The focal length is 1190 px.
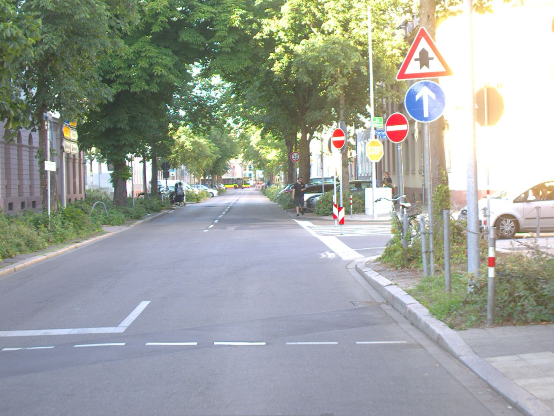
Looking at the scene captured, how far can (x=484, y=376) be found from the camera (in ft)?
31.8

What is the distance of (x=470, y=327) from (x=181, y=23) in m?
39.9

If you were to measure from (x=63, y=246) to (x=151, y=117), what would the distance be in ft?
76.9

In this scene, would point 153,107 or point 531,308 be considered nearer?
point 531,308

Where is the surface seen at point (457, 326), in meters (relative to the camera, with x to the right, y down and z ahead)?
(1.84, 1.21, 12.19)

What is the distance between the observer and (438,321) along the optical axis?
12.7m

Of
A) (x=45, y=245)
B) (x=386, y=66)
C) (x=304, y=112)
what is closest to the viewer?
(x=45, y=245)

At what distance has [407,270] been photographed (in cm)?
1869

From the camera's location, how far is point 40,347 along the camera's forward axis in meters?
11.6

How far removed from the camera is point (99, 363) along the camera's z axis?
1055cm

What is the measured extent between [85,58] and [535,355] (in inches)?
998

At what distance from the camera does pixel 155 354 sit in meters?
11.0

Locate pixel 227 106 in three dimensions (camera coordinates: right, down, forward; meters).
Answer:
(-3.24, -6.58, 77.68)

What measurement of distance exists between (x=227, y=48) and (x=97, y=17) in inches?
945

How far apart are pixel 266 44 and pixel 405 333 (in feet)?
132

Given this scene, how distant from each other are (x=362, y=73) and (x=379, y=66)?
1.95 meters

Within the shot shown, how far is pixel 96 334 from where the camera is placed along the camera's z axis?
41.2 ft

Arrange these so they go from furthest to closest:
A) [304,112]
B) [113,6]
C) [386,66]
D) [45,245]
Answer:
[304,112] > [386,66] > [113,6] > [45,245]

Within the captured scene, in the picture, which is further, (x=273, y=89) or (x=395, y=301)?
(x=273, y=89)

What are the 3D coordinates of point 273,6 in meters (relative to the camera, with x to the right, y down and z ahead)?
(-0.16, -8.57, 50.76)

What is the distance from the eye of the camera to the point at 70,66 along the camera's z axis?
34.7 metres

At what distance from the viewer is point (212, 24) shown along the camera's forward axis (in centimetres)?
5278
